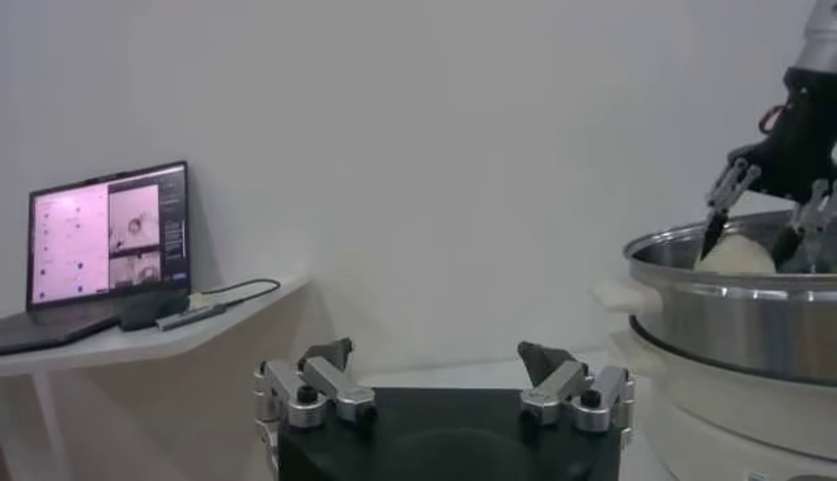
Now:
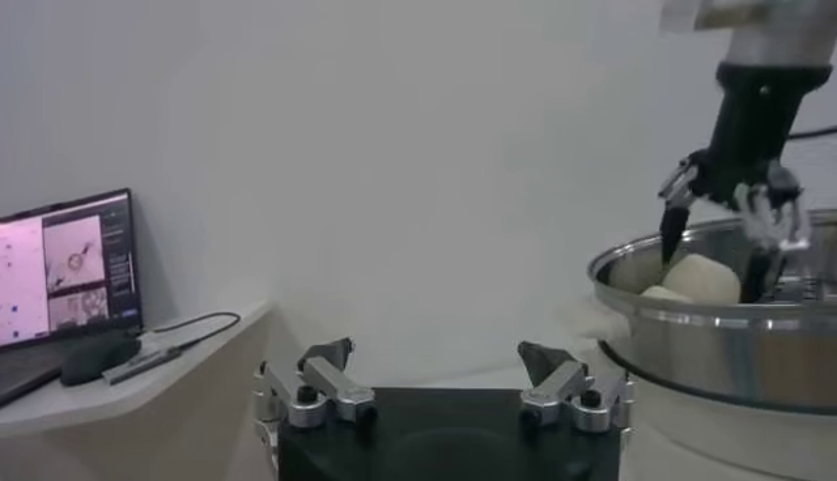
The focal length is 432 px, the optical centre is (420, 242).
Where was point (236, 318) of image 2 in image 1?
[276, 285]
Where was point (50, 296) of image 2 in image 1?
[111, 256]
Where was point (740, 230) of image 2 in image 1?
[783, 222]
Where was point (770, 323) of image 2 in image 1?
[811, 295]
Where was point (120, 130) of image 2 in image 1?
[182, 106]
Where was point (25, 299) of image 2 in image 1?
[90, 258]
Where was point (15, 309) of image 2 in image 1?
[80, 266]
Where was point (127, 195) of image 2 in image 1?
[184, 167]
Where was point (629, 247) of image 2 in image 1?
[668, 235]
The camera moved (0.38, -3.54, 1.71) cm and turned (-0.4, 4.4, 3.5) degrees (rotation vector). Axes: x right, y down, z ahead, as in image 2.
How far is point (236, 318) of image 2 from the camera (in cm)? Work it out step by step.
Match in image 1: (276, 285)
Lens distortion: small
Corrected for the turn = (276, 285) rotated by (0.4, -4.4, -3.5) degrees = (241, 293)
Disparity in y = 293 - 318 = -25 px
Pixels from centre = 293 - 242 = 51 px
Depth = (focal length * move down - pixels from centre * move ahead) / disparity = (432 * (-3.54) - 51 * 1.71) / (-25) = (-1529.28 - 87.21) / (-25) = -1616.49 / (-25) = 64.7 cm
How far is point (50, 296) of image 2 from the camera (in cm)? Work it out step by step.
Match in image 1: (111, 256)
Lens distortion: small
Corrected for the turn = (111, 256) rotated by (0.4, -4.4, -3.5) degrees = (59, 275)
Disparity in y = 275 - 296 = -21 px
Pixels from centre = 275 - 242 = 33 px
Depth = (focal length * move down - pixels from centre * move ahead) / disparity = (432 * (-3.54) - 33 * 1.71) / (-21) = (-1529.28 - 56.43) / (-21) = -1585.71 / (-21) = 75.5 cm
